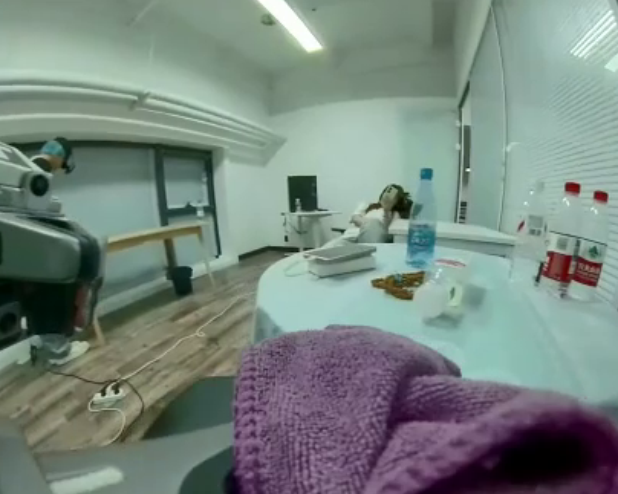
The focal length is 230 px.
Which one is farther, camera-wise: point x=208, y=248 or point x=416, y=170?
point x=208, y=248

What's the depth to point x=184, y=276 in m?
2.53 m

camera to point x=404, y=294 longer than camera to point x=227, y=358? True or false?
false

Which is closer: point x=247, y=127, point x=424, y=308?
point x=424, y=308

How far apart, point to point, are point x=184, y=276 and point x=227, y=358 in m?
1.55 m

